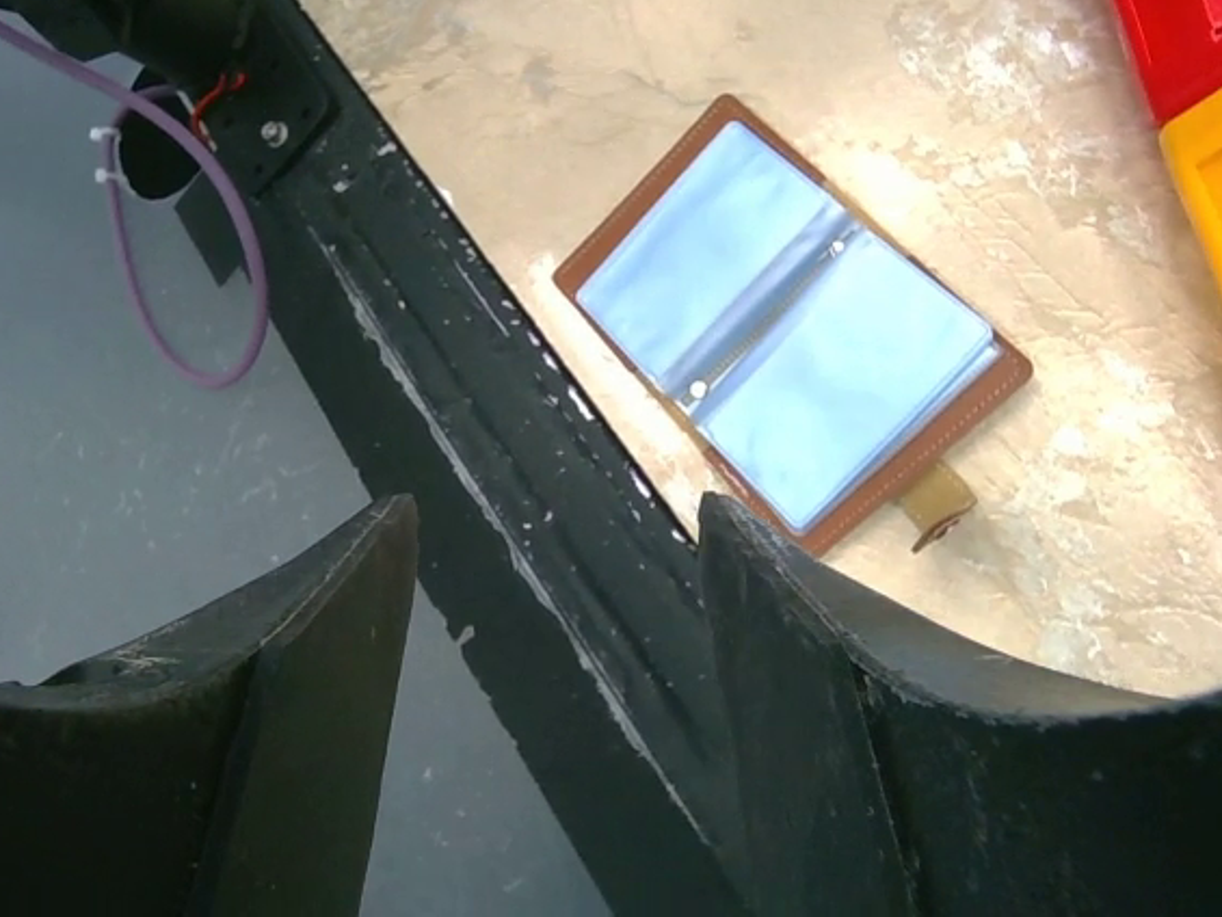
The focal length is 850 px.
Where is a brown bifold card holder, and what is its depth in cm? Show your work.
Pixel: (825, 366)
Edges: (626, 197), (973, 507)
Size in the image = √((973 - 626)² + (507 - 197)²) = 465 px
Physical size ≈ 17.6 cm
Depth = focal length · physical size / size in the image = 850 · 17.6 / 465 = 32.2 cm
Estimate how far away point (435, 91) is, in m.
0.407
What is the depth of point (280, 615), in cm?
9.0
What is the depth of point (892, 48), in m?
0.310
